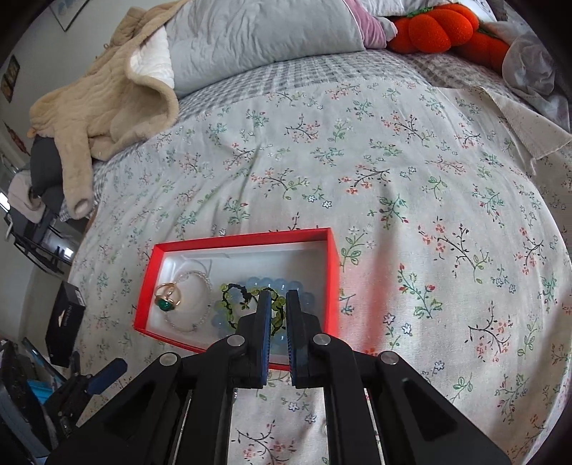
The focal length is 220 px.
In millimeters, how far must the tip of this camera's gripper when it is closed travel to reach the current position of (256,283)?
38

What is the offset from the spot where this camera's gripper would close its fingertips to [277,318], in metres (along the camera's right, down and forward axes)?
(-0.003, 0.014, 0.012)

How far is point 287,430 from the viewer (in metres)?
0.13

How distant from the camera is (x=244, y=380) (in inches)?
2.55

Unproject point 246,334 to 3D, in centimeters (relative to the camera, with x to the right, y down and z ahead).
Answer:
(-1.4, 3.8, 8.4)

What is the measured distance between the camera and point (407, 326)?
144 mm

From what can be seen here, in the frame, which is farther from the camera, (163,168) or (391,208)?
(163,168)

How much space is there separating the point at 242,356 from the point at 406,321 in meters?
0.14

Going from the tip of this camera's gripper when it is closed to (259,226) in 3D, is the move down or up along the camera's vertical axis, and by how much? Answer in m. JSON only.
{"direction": "up", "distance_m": 0.053}

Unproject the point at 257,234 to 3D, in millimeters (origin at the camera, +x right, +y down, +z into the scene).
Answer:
(-17, -5, 165)

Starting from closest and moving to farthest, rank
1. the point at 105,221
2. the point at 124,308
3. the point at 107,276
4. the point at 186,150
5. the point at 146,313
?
the point at 146,313
the point at 124,308
the point at 107,276
the point at 186,150
the point at 105,221

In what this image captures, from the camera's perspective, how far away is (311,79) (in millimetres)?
333

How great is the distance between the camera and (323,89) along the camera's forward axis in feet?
0.98

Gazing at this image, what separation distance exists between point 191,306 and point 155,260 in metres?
0.07

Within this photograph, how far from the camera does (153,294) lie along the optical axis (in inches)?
7.68

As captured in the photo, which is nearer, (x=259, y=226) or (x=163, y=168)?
(x=259, y=226)

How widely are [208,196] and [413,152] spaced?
297mm

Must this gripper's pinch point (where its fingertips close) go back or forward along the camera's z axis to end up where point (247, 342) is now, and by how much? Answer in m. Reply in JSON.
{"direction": "back", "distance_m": 0.052}

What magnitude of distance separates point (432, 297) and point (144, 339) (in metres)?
0.32

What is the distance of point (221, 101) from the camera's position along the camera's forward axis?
0.39m

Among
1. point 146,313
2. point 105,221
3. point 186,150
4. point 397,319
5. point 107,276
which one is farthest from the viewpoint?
point 105,221

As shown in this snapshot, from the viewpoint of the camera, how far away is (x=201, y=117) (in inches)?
14.76

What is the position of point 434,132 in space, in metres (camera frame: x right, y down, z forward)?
(0.226, -0.160, 0.234)

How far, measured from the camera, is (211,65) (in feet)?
1.57

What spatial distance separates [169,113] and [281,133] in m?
0.30

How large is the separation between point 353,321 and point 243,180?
0.23 m

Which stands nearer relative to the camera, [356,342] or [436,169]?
[356,342]
